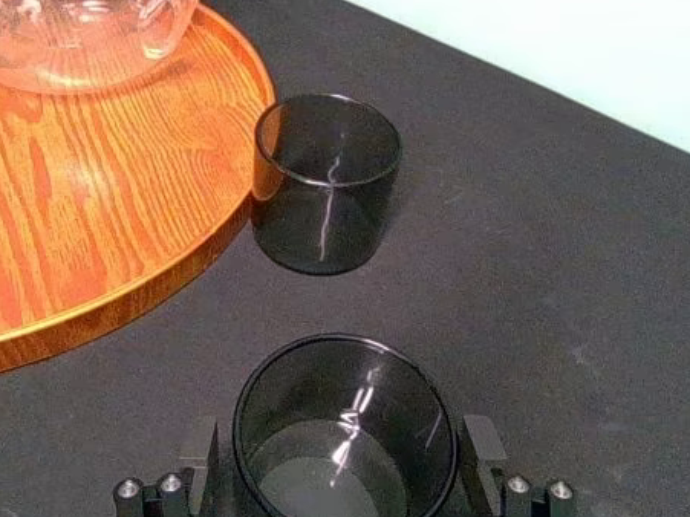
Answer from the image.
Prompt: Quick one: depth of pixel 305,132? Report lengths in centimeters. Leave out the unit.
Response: 29.5

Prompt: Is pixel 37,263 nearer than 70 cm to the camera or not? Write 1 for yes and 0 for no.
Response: 1

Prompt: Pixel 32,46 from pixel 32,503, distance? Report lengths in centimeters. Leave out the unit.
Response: 23.4

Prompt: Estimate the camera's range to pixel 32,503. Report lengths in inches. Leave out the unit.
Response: 7.9

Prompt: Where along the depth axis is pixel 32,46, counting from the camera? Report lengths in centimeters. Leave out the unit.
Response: 31.1

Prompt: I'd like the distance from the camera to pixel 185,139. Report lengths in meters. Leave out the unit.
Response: 0.334

